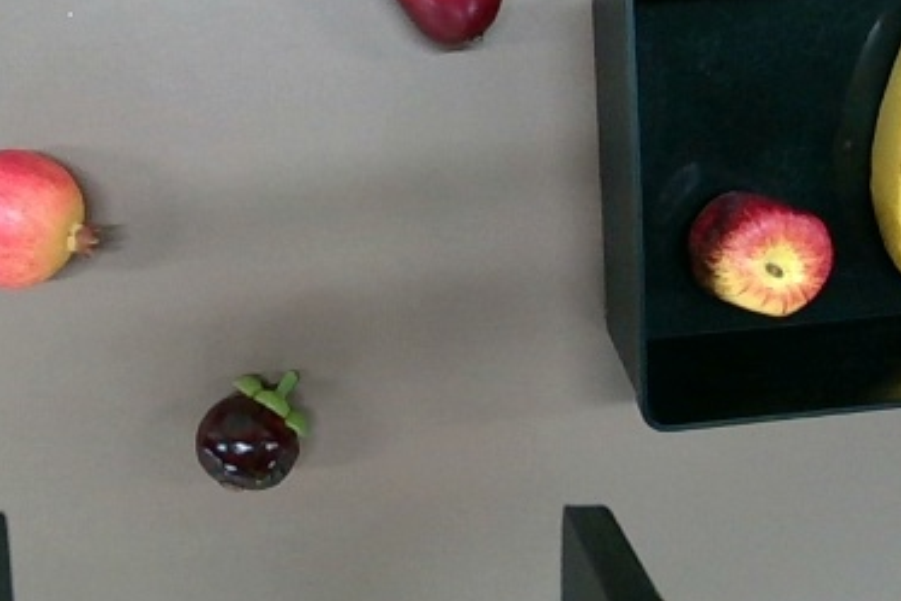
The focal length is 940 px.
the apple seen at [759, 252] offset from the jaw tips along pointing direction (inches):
13
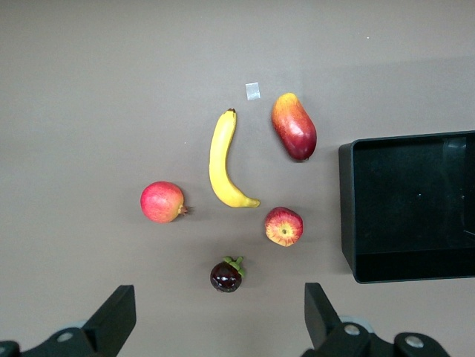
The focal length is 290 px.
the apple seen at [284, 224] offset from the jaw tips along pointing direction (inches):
14
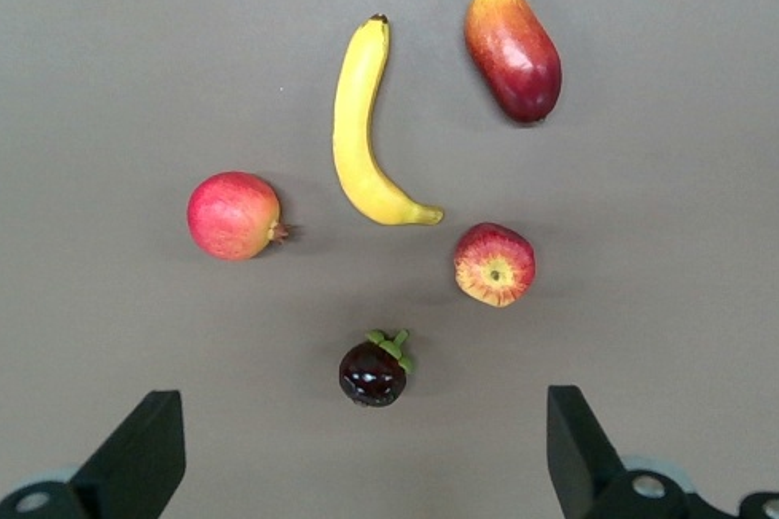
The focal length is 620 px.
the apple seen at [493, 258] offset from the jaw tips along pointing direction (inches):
14
